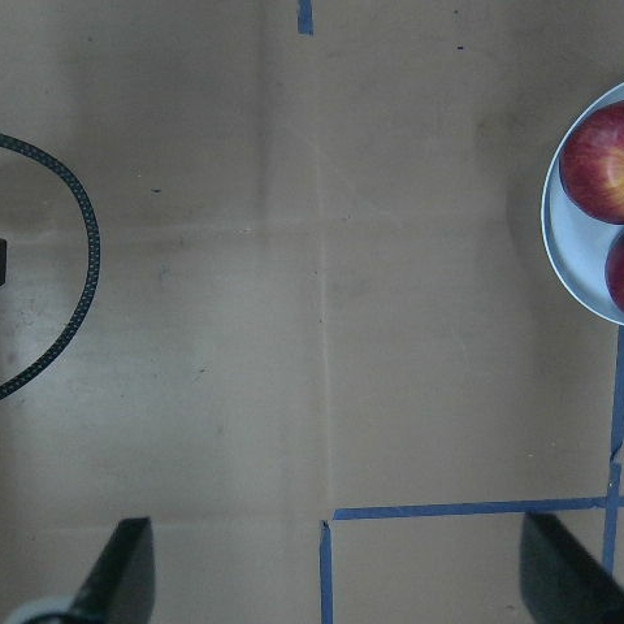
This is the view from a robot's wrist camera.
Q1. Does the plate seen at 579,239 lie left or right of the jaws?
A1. right

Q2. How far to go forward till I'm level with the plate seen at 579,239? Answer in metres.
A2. 0.289 m

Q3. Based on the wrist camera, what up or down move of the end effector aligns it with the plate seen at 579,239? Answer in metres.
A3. up: 0.082 m

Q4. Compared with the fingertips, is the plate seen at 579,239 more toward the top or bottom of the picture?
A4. top

